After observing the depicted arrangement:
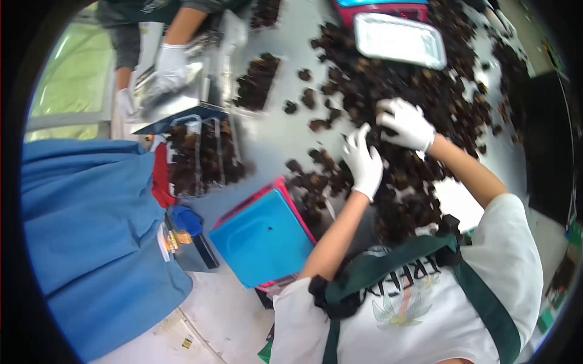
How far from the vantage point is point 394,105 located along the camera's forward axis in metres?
0.33

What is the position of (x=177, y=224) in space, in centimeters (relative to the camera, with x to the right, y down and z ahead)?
(-57.8, 17.8, 68.8)

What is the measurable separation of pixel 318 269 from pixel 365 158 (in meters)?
0.25

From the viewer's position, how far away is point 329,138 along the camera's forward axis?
0.50 meters

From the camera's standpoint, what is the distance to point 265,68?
18.69 inches

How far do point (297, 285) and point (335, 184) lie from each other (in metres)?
0.29

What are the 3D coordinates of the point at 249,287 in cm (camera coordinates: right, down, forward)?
(-18.2, 33.5, 52.5)

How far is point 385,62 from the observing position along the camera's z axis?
36.5 centimetres

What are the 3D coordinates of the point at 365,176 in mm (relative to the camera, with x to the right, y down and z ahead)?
(129, -19, 386)

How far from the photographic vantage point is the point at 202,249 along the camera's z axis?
675 mm

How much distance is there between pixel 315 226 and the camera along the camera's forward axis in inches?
20.94

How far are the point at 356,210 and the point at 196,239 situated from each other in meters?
0.66

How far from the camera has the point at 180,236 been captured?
675 millimetres

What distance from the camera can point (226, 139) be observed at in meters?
0.52

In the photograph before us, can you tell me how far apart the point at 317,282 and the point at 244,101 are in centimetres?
51.2

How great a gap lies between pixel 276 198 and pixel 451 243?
0.38m

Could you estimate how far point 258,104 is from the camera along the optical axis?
0.50 meters
